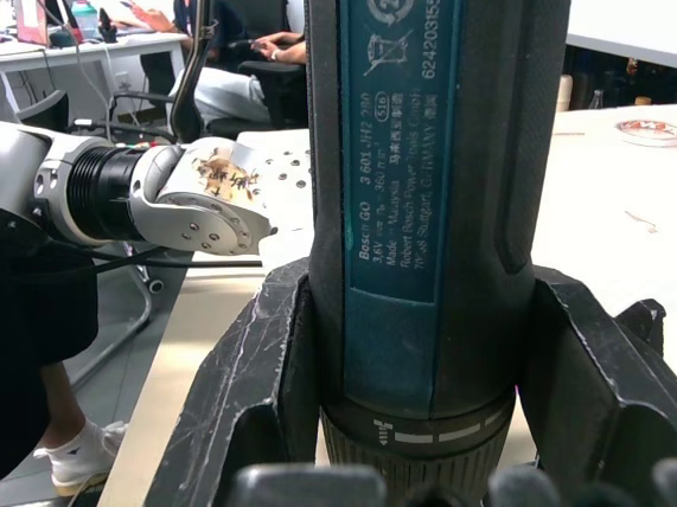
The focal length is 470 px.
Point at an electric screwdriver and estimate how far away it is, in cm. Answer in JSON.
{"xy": [435, 71], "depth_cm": 5.7}
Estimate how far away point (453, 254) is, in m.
0.06
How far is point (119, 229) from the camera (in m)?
0.27
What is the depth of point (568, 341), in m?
0.07
